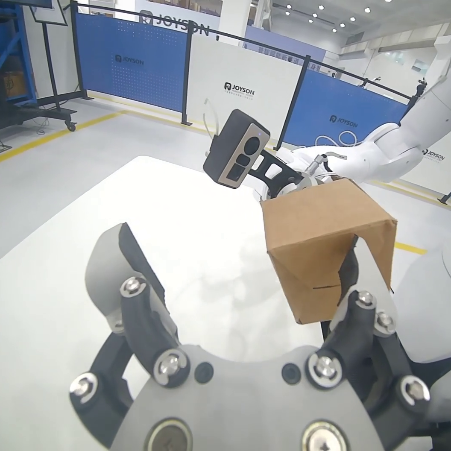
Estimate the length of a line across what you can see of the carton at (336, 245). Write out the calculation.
Real size ~ 8.5 cm
Endpoints: (273, 268), (397, 225)
Size in the image = sqrt((397 - 273)**2 + (268 - 225)**2) = 131 px
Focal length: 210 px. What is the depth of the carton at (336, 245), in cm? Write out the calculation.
Distance = focal length * real size / size in the image = 210 * 8.5 / 131 = 13.6 cm
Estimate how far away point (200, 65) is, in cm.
248.3
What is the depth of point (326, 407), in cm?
4.9
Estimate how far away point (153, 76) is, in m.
2.61
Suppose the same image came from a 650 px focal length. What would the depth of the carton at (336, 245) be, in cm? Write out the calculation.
Distance = focal length * real size / size in the image = 650 * 8.5 / 131 = 42.2 cm
